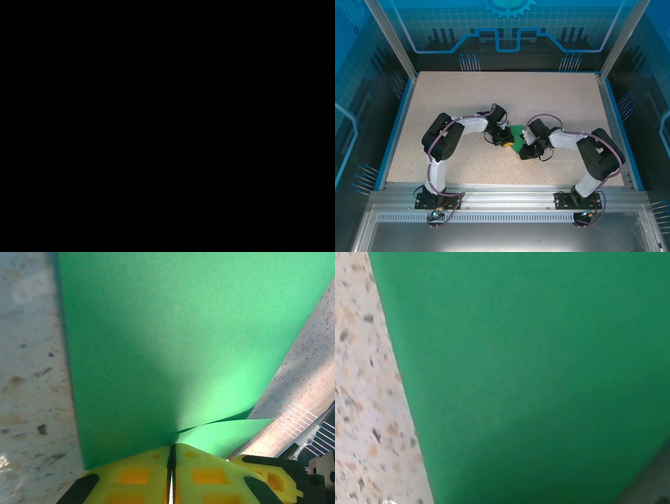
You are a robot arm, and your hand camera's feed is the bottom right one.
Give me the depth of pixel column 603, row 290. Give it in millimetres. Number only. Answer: 64
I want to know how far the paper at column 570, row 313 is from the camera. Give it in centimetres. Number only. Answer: 6.6
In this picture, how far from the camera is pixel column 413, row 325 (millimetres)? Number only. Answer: 80
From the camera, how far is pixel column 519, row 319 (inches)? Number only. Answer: 2.7
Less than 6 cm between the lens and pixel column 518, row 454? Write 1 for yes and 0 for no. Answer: 0
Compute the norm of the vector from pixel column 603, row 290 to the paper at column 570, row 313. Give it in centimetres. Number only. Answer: 0.5
